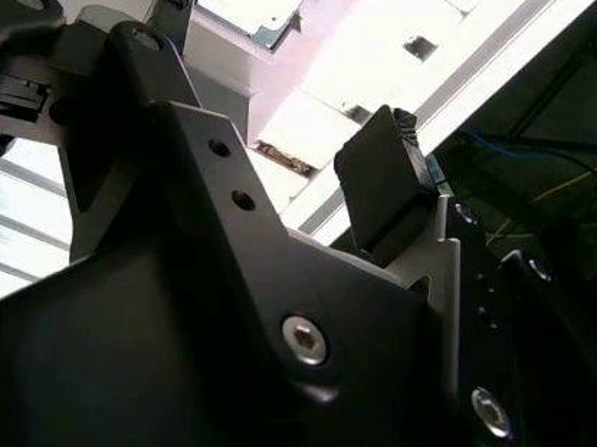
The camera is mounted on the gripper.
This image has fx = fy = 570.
- is the spot at (404, 246) more distant from the lens than the spot at (324, 52)
Answer yes or no.
- no
- The spot at (15, 158) — depth?
- 26.6 centimetres
- Range to the spot at (94, 62)?
- 10.4 centimetres
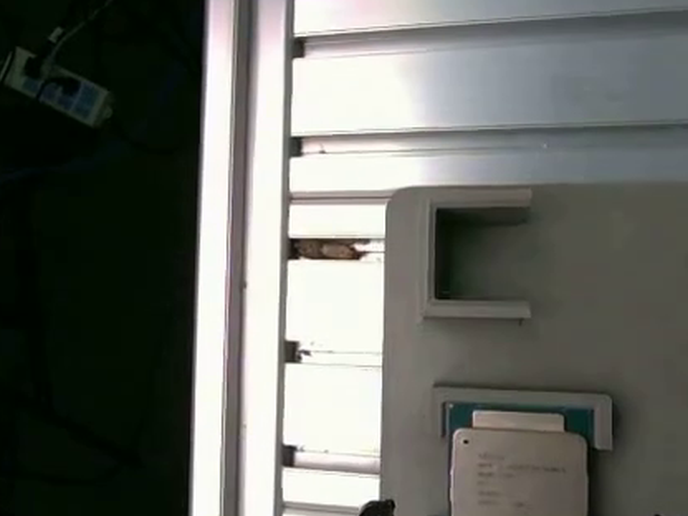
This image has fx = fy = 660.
- is the spot at (607, 407) more distant from the lens than the spot at (268, 318)
Answer yes or no.
- no
- The spot at (452, 422) — depth?
- 22.3 centimetres
- Range to the spot at (439, 184)?
- 24.2 centimetres
